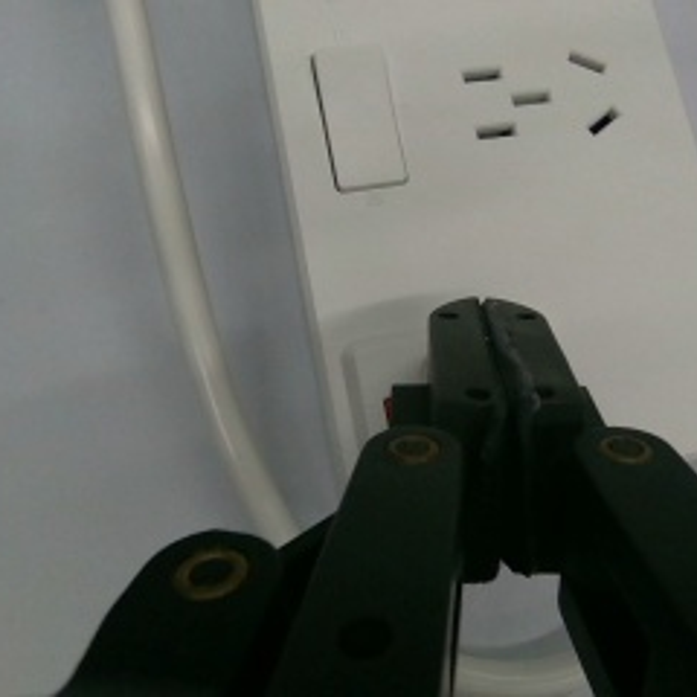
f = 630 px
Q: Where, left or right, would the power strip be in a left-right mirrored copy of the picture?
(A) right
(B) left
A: B
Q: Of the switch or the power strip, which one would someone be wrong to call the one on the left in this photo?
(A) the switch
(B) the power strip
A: B
